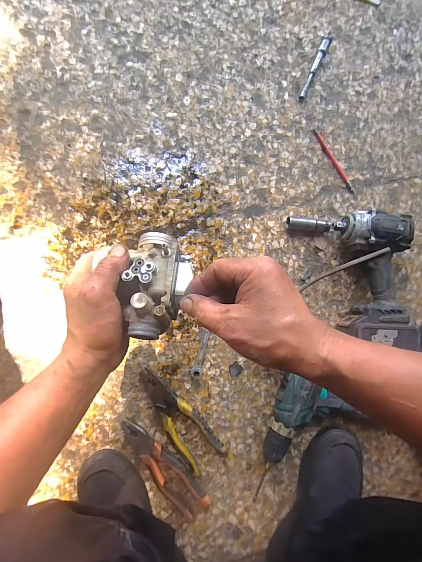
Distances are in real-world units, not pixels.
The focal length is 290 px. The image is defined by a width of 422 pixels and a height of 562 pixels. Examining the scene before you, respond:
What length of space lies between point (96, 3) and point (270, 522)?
98.5 centimetres

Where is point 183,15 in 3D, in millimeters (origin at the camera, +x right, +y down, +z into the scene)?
(-52, -512, 551)

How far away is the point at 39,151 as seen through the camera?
50.9 cm

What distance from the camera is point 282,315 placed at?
8.21 inches

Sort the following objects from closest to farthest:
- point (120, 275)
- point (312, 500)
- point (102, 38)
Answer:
point (120, 275), point (312, 500), point (102, 38)

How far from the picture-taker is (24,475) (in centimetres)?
22.6

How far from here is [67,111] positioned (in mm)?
520

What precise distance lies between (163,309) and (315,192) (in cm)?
42.1

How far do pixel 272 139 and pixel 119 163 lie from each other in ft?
0.958

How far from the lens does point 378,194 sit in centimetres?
55.7

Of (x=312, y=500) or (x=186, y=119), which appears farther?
(x=186, y=119)

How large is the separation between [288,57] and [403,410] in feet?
2.115

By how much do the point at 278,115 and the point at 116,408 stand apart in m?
0.613

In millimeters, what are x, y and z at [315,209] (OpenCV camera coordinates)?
(199, -136, 546)

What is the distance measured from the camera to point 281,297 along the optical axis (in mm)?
213

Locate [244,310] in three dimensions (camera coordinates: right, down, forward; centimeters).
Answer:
(2.5, 2.2, 21.3)

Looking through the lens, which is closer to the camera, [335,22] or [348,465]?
[348,465]

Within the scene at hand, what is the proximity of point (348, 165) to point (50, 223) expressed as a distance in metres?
0.568

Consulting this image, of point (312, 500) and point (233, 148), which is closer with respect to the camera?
point (312, 500)

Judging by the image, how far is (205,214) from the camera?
53.0 centimetres

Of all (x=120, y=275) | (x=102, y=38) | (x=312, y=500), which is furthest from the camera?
(x=102, y=38)

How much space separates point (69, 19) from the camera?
0.530m

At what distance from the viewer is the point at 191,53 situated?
548mm
